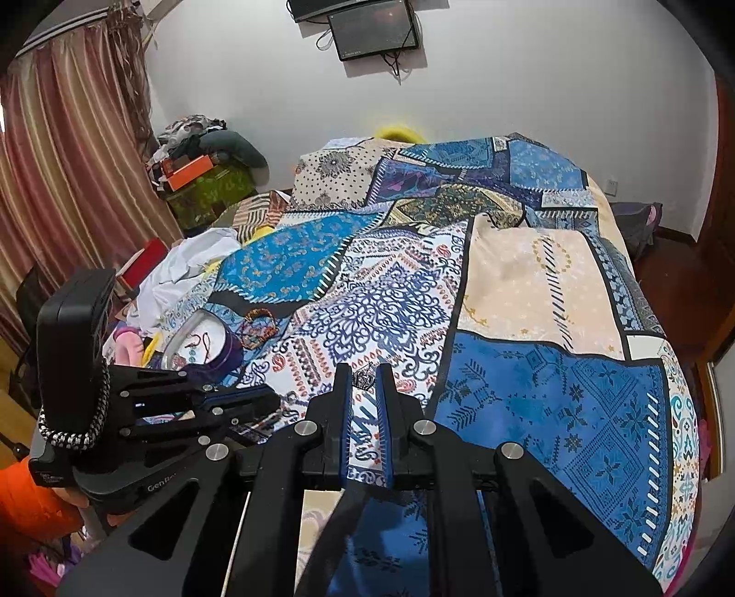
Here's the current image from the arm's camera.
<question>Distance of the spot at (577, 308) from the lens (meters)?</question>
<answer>It's about 0.214 meters away.</answer>
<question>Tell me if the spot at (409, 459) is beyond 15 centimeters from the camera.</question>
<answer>No</answer>
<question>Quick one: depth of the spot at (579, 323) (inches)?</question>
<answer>Roughly 8.0 inches from the viewpoint.</answer>
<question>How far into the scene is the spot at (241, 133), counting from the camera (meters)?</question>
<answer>About 1.530 meters.</answer>
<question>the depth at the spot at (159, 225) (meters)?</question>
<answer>It's about 1.528 meters away.</answer>
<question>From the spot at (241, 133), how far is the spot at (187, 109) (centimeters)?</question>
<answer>They're about 56.5 centimeters apart.</answer>
